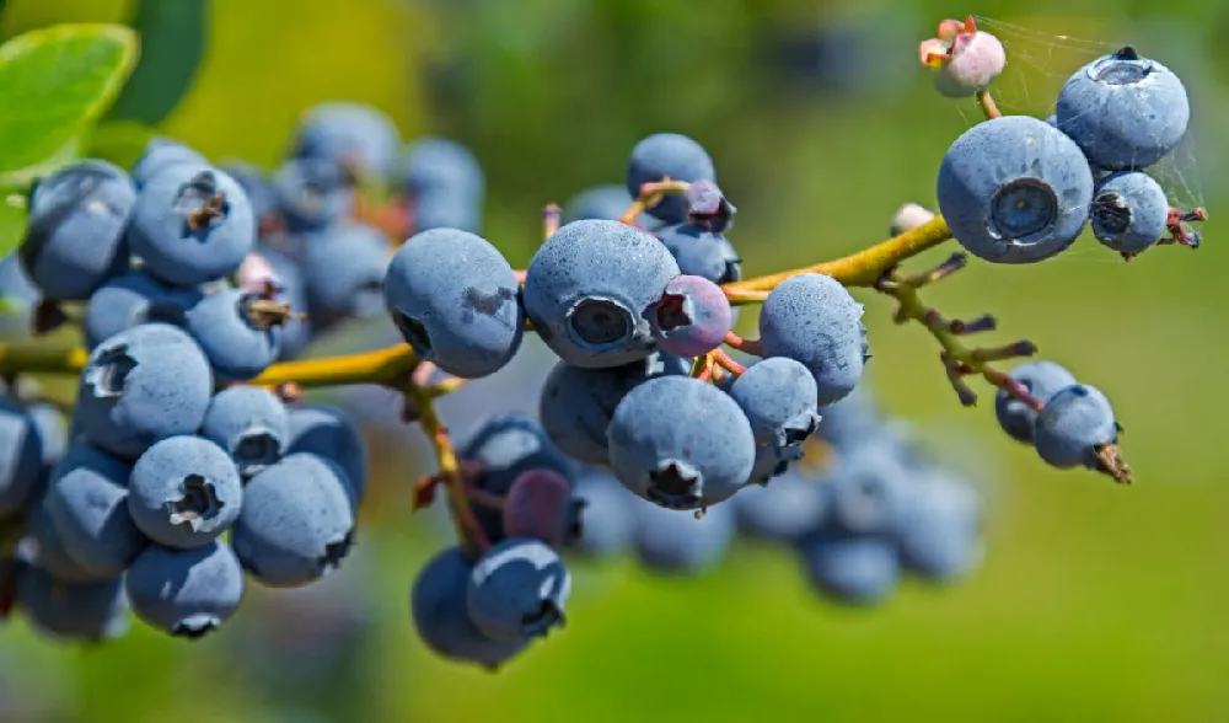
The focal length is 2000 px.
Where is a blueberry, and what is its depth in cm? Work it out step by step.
Pixel: (1014, 189)
Edge pixels: (938, 178), (1089, 202)
Size in the image = √((1089 - 938)² + (202 - 178)²) = 153 px
Actual size ≈ 1.5 cm
Distance from the camera = focal length × actual size / size in the image = 2000 × 1.5 / 153 = 19.6 cm
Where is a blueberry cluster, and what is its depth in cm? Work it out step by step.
Pixel: (1072, 166)
Edge pixels: (949, 225), (1190, 112)
Size in the image = √((1190 - 949)² + (225 - 112)²) = 266 px
Actual size ≈ 2.6 cm
Distance from the camera = focal length × actual size / size in the image = 2000 × 2.6 / 266 = 19.5 cm
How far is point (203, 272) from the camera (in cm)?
23.0
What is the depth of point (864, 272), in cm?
21.1
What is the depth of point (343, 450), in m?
0.232
